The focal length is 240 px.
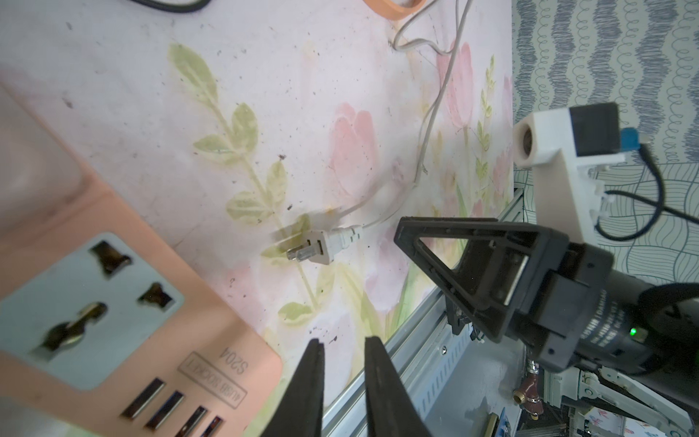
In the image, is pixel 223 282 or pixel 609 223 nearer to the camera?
pixel 223 282

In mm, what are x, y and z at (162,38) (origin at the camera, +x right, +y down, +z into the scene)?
(-78, -70, 105)

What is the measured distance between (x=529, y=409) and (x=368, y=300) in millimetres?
697

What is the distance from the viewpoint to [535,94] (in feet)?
1.662

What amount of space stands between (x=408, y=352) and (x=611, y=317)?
0.170m

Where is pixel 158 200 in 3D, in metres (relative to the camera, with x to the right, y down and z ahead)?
(-0.082, -0.005, 0.108)

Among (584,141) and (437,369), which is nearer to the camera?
(584,141)

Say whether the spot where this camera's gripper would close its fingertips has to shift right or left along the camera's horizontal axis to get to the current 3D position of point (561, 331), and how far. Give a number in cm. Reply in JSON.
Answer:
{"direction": "right", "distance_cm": 11.1}

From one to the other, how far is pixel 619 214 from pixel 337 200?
621 millimetres

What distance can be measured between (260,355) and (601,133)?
223 millimetres

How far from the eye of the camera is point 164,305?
3.40 inches

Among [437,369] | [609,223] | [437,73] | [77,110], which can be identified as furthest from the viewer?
[609,223]

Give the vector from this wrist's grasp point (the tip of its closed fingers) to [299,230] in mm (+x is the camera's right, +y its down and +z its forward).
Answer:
(-29, -40, 64)

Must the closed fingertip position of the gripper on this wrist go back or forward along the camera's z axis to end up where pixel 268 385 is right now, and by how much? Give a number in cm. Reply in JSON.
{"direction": "forward", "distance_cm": 2.1}

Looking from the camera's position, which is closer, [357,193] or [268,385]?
[268,385]

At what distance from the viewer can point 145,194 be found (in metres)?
0.105

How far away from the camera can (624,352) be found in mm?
137

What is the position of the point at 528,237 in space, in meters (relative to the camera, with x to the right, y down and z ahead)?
(0.103, 0.013, 0.137)

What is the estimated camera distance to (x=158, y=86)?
10.5 cm

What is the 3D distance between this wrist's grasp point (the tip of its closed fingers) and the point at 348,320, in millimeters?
105

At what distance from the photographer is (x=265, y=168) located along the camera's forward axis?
141 mm

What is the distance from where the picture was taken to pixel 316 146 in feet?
0.539

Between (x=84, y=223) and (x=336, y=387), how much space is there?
0.187 metres

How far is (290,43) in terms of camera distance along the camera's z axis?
147 mm

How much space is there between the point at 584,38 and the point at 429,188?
45.7 centimetres

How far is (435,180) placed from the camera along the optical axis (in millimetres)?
280

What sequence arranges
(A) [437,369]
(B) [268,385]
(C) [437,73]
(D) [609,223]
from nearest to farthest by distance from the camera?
(B) [268,385] < (C) [437,73] < (A) [437,369] < (D) [609,223]
